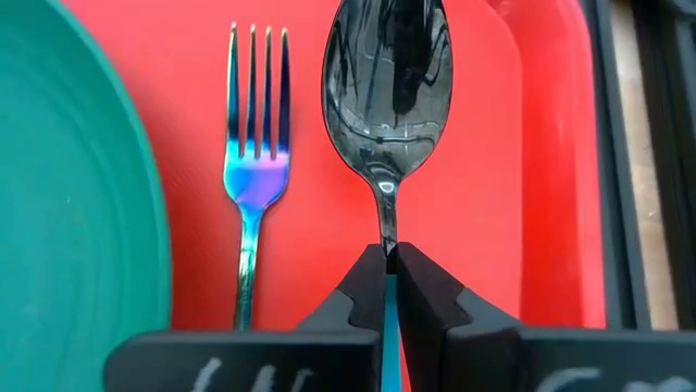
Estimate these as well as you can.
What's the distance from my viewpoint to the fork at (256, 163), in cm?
About 13.4cm
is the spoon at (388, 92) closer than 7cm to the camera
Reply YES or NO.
NO
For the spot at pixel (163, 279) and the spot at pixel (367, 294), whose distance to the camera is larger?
The spot at pixel (163, 279)
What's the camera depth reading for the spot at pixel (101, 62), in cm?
About 10.0cm
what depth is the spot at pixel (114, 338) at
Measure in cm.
About 10.8cm
